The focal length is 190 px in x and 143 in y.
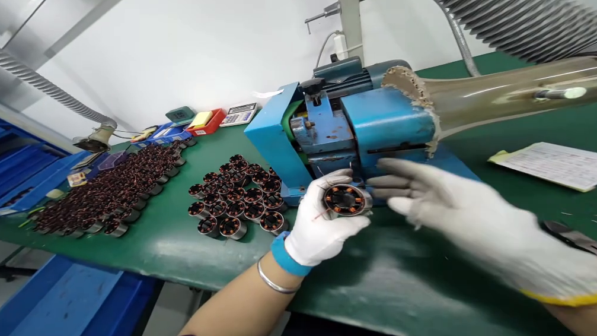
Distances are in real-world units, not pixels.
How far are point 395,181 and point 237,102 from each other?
0.858 meters

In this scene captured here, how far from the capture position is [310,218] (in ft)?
0.781

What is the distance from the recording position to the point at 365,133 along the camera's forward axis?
24.2 cm

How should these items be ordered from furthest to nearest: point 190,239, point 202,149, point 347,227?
point 202,149
point 190,239
point 347,227

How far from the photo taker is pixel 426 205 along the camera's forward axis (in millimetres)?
196

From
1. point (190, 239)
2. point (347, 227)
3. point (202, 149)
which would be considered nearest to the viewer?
point (347, 227)

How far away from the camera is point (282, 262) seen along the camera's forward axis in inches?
9.57

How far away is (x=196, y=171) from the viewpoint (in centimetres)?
63.4

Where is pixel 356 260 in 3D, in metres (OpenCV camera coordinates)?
(0.099, 0.227, 0.423)

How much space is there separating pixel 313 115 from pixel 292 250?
0.250 m

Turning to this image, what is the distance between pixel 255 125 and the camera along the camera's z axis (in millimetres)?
234

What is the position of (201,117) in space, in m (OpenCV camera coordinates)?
(-0.470, -0.326, 0.798)

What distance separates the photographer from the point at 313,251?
0.228 m

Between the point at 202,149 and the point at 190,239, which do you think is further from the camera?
the point at 202,149

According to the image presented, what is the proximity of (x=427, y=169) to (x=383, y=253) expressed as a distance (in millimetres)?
277

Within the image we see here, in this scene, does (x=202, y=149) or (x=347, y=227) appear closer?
(x=347, y=227)

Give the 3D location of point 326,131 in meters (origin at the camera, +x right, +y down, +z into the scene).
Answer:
(0.036, -0.069, 0.273)

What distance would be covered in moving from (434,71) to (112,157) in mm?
1472

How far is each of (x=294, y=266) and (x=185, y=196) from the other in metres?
0.448

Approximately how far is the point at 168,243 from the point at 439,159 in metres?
0.564

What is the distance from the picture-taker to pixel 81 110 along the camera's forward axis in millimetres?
691

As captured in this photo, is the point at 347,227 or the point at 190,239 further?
the point at 190,239

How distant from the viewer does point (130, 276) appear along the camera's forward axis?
1.392ft
